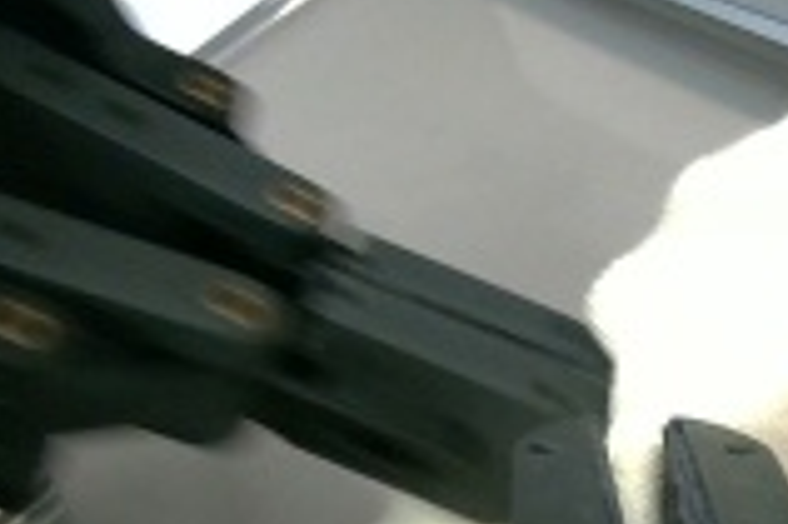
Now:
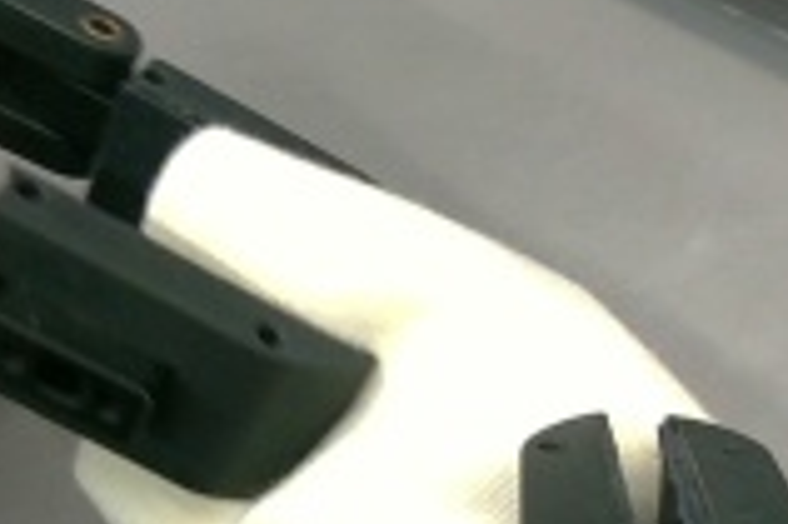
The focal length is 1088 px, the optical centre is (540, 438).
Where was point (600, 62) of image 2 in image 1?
hidden
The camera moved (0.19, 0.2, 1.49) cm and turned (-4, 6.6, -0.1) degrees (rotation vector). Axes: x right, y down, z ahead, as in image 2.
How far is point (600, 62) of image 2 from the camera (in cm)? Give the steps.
Match in image 1: hidden, so can't triangulate
Depth by eye ≈ 19.0 cm
